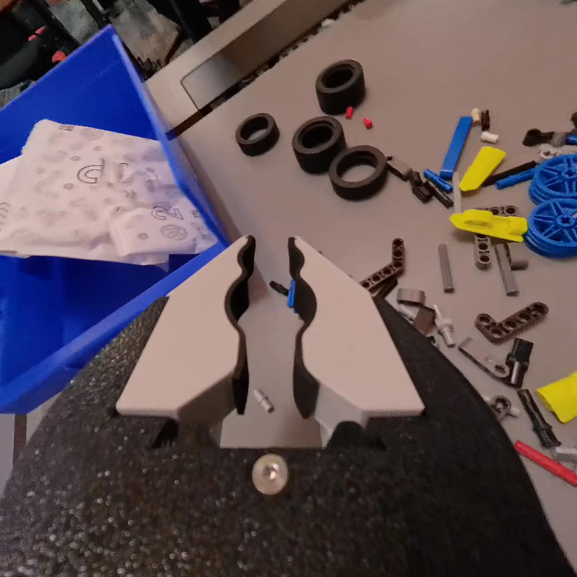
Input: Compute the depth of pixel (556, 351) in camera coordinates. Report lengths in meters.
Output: Approx. 0.160 m.
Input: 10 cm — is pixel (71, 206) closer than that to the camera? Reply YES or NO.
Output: NO.
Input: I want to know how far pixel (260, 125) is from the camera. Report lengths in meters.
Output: Approx. 0.292 m.
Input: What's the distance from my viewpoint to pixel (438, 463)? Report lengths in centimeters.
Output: Approx. 5.9 cm.
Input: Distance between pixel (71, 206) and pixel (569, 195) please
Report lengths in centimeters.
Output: Approx. 33.3 cm.
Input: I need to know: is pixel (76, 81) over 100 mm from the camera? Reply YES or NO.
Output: YES.
